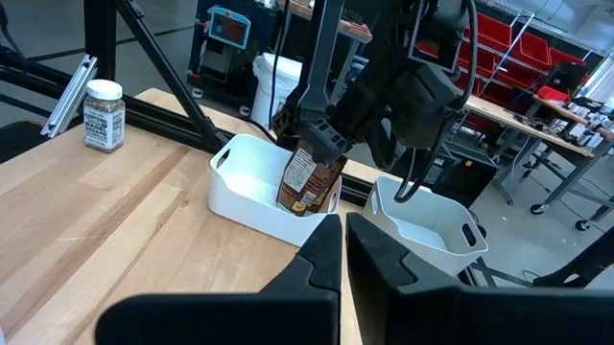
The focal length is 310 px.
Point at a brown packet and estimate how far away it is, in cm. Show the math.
Location: (305, 180)
Edges: (284, 170), (326, 192)
Span in the image = sqrt((326 - 284)^2 + (192 - 170)^2) = 47 px
Actual span: about 7.3 cm
Distance = focal length * actual span / span in the image = 310 * 7.3 / 47 = 48.1 cm
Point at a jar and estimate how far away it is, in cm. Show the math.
Location: (103, 103)
Edges: (104, 80), (104, 151)
Span in the image = 151 - 80 = 71 px
Actual span: about 11.2 cm
Distance = focal length * actual span / span in the image = 310 * 11.2 / 71 = 48.9 cm
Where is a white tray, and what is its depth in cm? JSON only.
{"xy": [250, 161], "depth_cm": 57.0}
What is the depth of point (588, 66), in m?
3.887
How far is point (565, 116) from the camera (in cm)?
319.2
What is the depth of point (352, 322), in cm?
40.3
